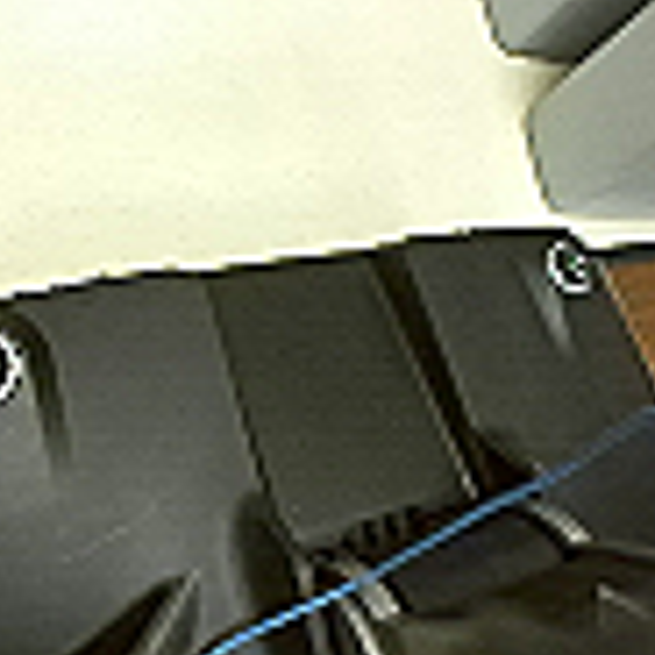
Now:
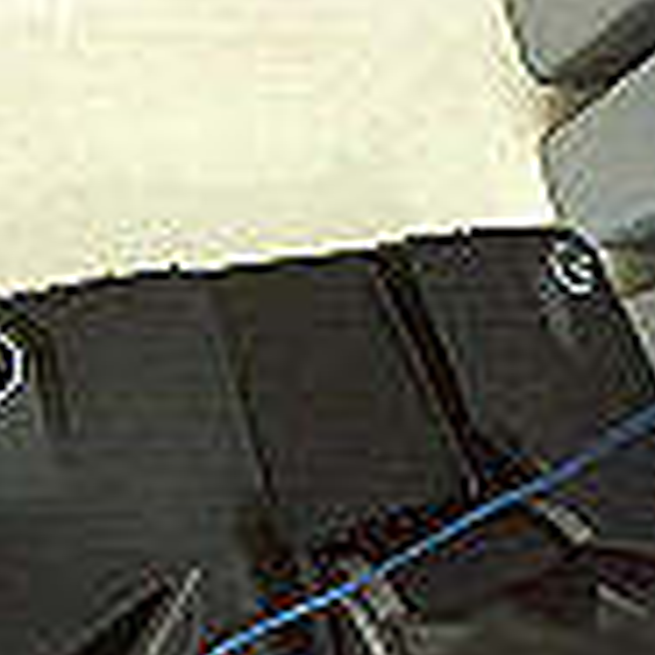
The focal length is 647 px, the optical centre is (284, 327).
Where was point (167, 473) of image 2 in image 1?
[164, 474]
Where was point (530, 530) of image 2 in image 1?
[526, 530]
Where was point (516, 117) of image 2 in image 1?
[509, 120]
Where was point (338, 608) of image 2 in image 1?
[335, 609]
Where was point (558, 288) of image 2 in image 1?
[554, 287]
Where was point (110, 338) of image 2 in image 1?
[106, 338]
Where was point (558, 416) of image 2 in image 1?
[555, 416]
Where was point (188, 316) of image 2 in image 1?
[185, 316]
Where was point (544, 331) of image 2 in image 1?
[540, 330]
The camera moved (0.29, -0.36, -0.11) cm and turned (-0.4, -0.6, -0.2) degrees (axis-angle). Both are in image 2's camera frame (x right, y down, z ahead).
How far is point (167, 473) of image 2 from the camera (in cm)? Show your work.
In image 1: (164, 474)
Lens distortion: small
With the camera's turn undone = (164, 474) rotated by (0.4, 0.6, 0.2) degrees = (171, 469)
Shift in x = 171 − 167 = 4 px, too small to triangulate
Estimated depth ≈ 45.3 cm
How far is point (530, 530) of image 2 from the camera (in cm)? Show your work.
In image 1: (526, 530)
Lens distortion: small
With the camera's turn undone = (526, 530) rotated by (0.4, 0.6, 0.2) degrees = (533, 527)
Shift in x = 533 − 530 = 3 px, too small to triangulate
Estimated depth ≈ 43.4 cm
